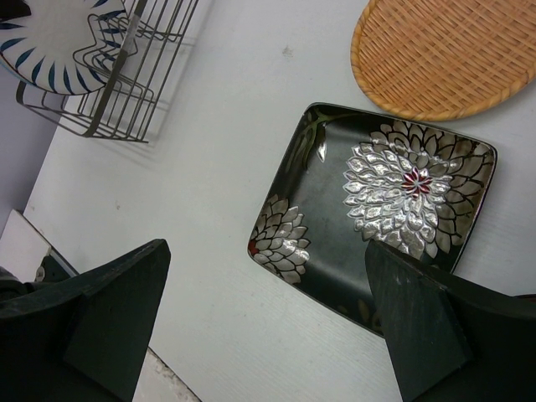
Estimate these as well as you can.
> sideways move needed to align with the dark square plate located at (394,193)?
13 cm right
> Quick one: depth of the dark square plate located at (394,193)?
Roughly 32 cm
